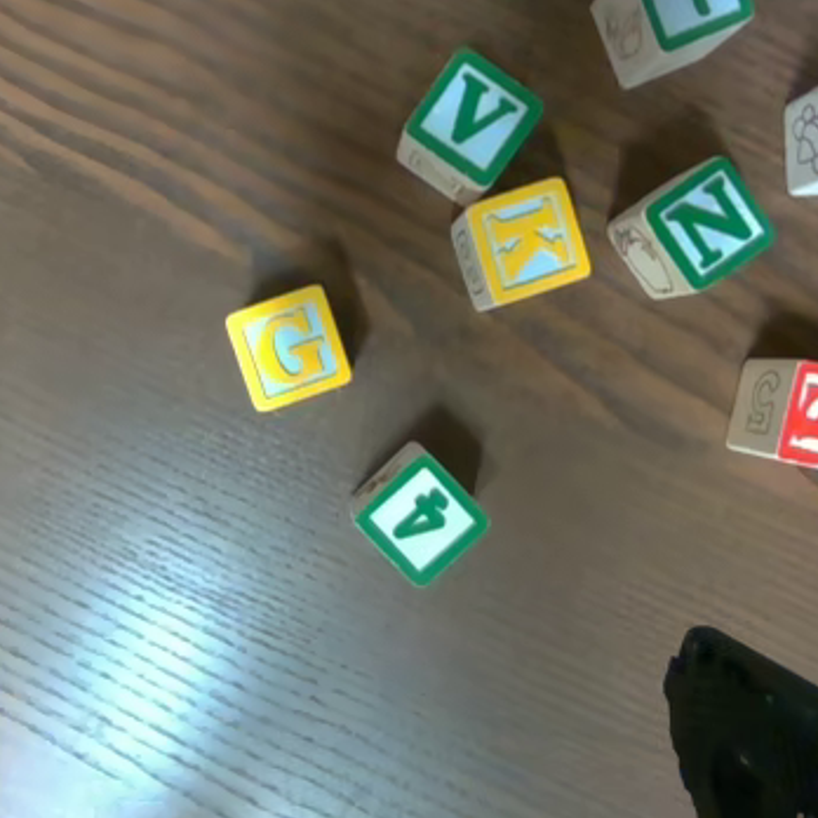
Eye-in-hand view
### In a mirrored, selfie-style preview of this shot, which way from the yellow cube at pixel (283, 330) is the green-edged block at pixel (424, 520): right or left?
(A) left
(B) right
A

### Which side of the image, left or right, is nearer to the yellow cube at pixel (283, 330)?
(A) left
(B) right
A

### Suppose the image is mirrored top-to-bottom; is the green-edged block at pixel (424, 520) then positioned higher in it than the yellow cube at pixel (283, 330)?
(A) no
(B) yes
B

